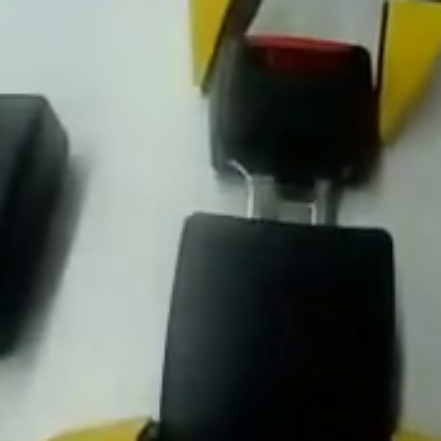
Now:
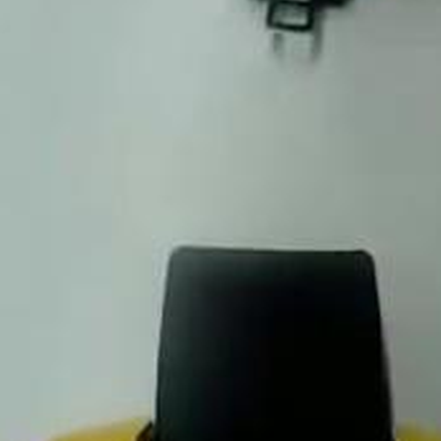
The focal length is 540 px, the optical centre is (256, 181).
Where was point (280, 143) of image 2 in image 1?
[84, 20]
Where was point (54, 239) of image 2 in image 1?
out of view
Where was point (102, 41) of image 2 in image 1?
out of view
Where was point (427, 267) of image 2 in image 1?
[162, 114]
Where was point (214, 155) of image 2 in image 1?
[31, 30]
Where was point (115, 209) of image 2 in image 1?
out of view
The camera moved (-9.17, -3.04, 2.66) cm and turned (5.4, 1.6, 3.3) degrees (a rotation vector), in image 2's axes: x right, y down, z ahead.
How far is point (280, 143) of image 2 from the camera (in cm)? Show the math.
Same point in image 1: (84, 20)
Lens distortion: too large to triangulate
Depth ≈ 19.2 cm
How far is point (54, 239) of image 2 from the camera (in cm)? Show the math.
Same point in image 1: out of view, so can't triangulate
Depth ≈ 16.3 cm
